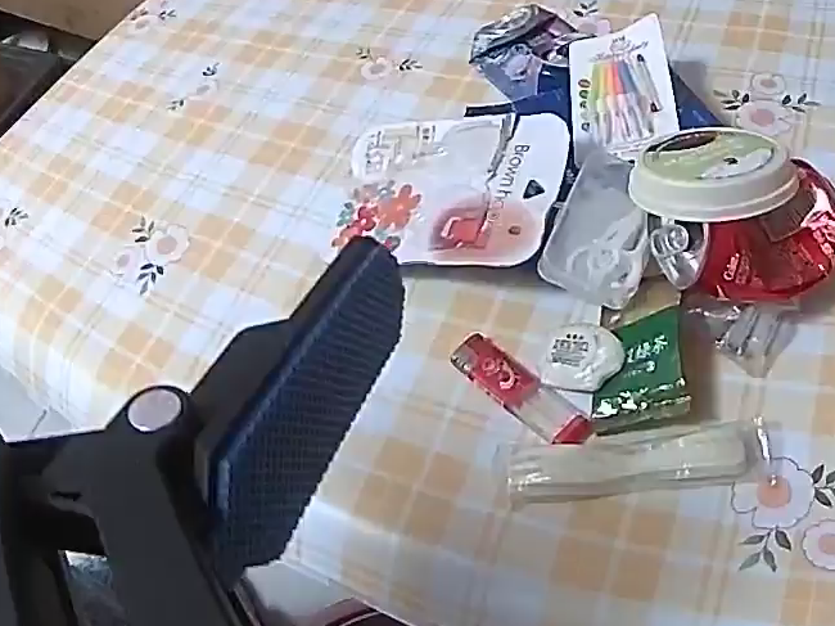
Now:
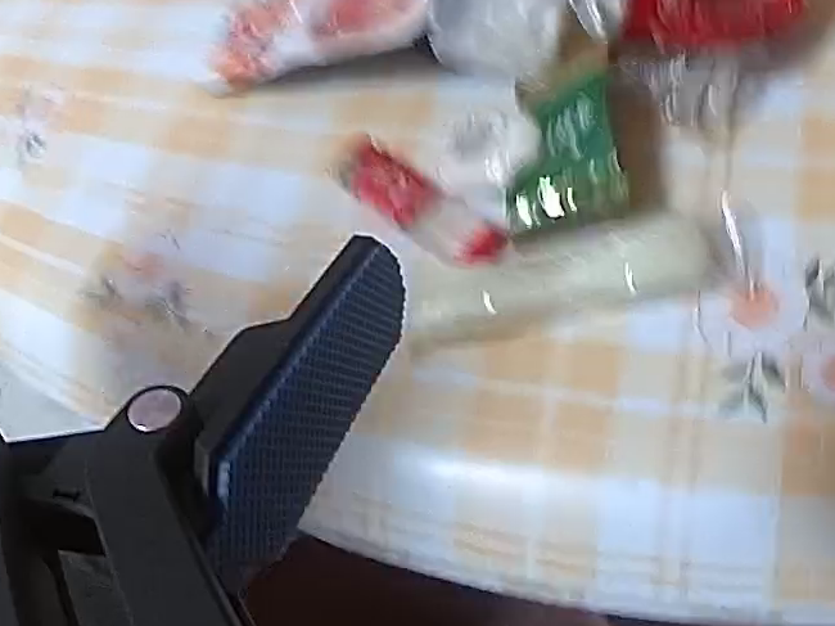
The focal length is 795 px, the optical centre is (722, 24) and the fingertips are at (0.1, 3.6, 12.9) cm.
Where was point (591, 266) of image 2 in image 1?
[656, 455]
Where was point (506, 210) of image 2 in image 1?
[593, 406]
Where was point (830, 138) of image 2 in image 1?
out of view
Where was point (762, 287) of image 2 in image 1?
[780, 479]
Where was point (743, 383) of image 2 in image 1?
[760, 546]
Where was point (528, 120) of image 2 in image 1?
[615, 339]
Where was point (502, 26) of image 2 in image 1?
[598, 263]
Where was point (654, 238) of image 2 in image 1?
[704, 439]
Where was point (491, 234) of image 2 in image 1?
[580, 424]
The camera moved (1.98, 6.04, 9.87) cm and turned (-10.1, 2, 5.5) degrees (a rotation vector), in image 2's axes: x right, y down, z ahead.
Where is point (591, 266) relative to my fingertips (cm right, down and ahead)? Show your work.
In image 1: (656, 455)
Lens distortion: large, but it mostly cancels out here
Without the rotation = (656, 455) rotated by (10.1, -2, -5.5) degrees = (666, 294)
Shift in x = 666 - 591 = 75 px
Pixels from centre = 666 - 722 = -56 px
Depth = (focal length * move right - pixels from centre * move ahead) / shift = (795 * 1.98 - (-56) * 9.87) / 75 = (1574.1 - (-552.72)) / 75 = 2126.82 / 75 = 28.4 cm
Right of the camera: about -4.9 cm
Down from the camera: about 9.0 cm
From the fingertips = (right, down, depth) - fingertips = (-4.9, 9.0, 28.4) - (0.1, 3.6, 12.9) = (-5.0, 5.4, 15.5) cm
Would the fingertips close on that exact spot? no
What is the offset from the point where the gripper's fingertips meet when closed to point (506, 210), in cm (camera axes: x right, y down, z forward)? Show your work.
In image 1: (593, 406)
Lens distortion: large, but it mostly cancels out here
Without the rotation = (593, 406) rotated by (10.1, -2, -5.5) degrees = (602, 258)
Shift in x = 602 - 506 = 96 px
Pixels from centre = 602 - 722 = -120 px
Depth = (focal length * move right - pixels from centre * move ahead) / shift = (795 * 1.98 - (-120) * 9.87) / 96 = (1574.1 - (-1184.4)) / 96 = 2758.5 / 96 = 28.7 cm
Right of the camera: about -8.1 cm
Down from the camera: about 7.0 cm
From the fingertips = (right, down, depth) - fingertips = (-8.1, 7.0, 28.7) - (0.1, 3.6, 12.9) = (-8.2, 3.4, 15.8) cm
Would the fingertips close on that exact spot? no
